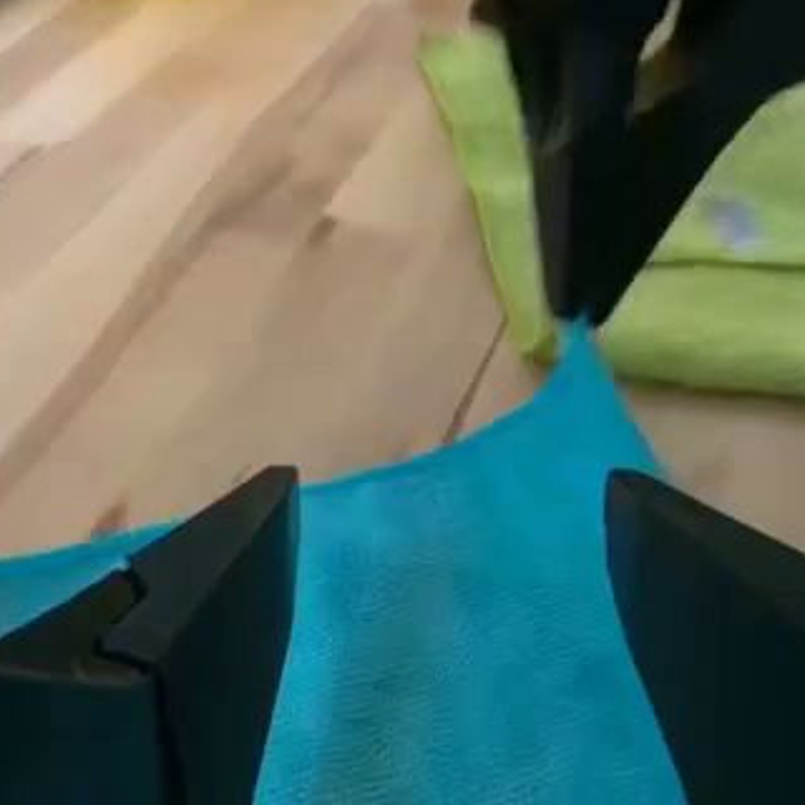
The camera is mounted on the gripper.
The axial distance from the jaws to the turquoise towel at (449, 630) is 8 centimeters.
